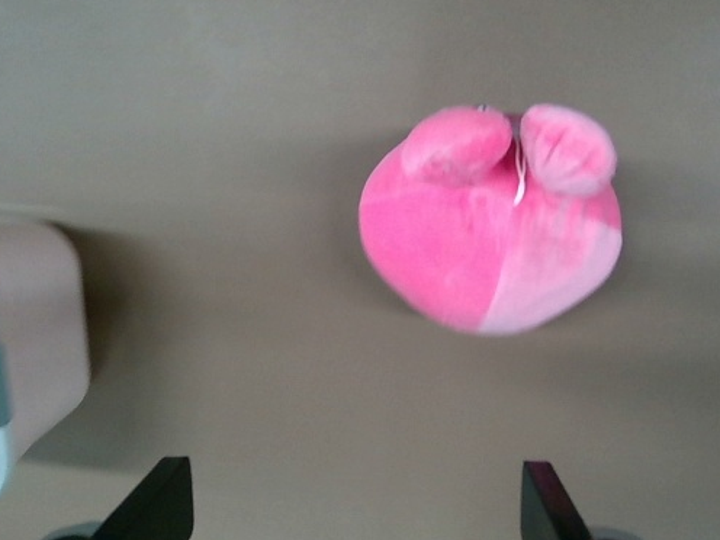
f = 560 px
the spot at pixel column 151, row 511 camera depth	12.9 centimetres
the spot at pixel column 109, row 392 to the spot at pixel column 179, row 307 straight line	12.5 centimetres
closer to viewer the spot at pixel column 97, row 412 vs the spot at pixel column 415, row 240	the spot at pixel column 415, row 240
